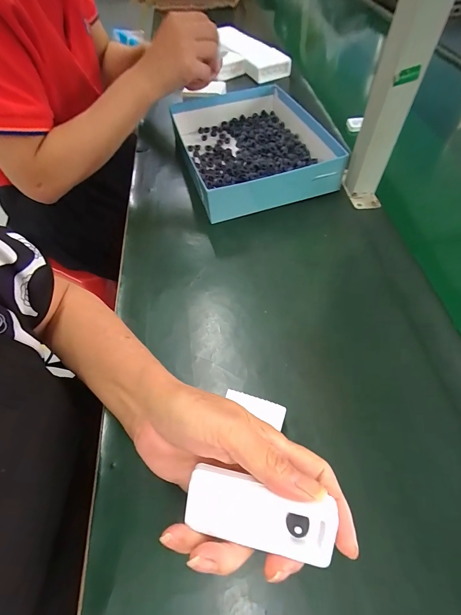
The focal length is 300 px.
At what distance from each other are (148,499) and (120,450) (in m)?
0.051

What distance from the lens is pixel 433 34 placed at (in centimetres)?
30.5

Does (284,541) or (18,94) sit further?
(18,94)

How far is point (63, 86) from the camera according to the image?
0.427 metres

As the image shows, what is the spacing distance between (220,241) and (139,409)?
290 millimetres

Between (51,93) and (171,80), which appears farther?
(171,80)

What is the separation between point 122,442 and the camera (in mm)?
290

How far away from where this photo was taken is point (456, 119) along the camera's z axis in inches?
55.66

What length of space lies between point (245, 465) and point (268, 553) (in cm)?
5.0

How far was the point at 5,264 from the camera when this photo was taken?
24.5 cm

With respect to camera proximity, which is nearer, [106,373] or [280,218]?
[106,373]

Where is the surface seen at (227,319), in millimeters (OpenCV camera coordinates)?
(-5, 20, 478)

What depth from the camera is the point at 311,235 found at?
0.442 metres

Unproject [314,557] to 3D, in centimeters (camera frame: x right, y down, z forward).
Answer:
(4.8, 14.3, 16.9)

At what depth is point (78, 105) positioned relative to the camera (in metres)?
0.460

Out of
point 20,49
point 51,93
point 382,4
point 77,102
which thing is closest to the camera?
point 20,49

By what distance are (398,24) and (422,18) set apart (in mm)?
40

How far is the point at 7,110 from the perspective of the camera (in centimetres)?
37.1

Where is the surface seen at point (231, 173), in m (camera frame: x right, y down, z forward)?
(0.002, -0.230, 0.504)

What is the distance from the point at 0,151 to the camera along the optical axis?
0.399 meters

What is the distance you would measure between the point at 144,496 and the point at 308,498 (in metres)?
0.173

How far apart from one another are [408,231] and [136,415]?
1.977 m

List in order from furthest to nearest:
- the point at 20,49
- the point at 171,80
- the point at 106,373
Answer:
the point at 171,80
the point at 20,49
the point at 106,373
